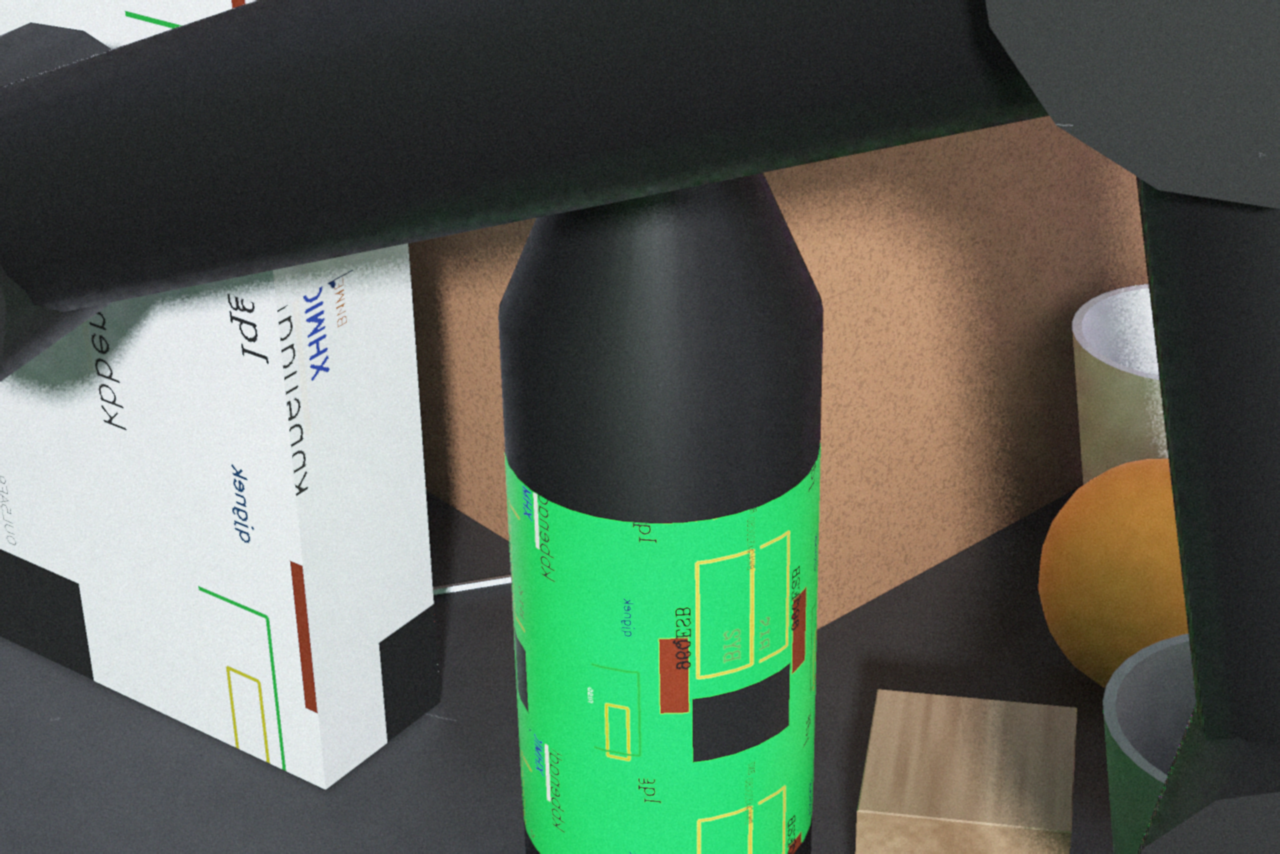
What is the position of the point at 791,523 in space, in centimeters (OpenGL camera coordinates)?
(3.5, -2.3, -55.8)

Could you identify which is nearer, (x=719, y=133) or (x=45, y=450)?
(x=719, y=133)

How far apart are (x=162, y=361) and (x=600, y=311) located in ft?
0.605

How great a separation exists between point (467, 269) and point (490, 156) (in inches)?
15.09

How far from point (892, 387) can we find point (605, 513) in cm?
22.7

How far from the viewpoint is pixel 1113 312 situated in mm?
798

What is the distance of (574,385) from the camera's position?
53.0 centimetres

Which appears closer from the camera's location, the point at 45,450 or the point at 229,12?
the point at 229,12

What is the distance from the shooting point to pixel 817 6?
0.339 m

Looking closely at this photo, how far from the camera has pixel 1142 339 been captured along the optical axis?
806 mm

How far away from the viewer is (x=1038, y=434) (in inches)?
32.10

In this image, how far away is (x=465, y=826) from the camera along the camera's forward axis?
68.4 centimetres

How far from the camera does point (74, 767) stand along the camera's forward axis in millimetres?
712

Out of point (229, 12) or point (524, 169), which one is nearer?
point (524, 169)

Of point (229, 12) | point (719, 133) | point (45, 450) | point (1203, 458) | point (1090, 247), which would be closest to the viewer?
point (1203, 458)

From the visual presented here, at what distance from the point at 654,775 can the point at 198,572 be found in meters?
0.181

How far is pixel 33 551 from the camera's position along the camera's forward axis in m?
0.740

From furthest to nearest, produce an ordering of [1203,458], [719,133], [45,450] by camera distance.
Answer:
[45,450]
[719,133]
[1203,458]

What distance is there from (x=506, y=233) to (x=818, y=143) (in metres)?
0.401

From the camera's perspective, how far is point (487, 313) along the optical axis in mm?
781

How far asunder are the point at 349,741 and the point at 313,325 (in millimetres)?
137

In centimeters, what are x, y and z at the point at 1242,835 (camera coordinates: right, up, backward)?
(8.6, -5.8, -34.1)

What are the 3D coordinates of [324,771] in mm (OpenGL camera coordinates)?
(-92, -101, -696)
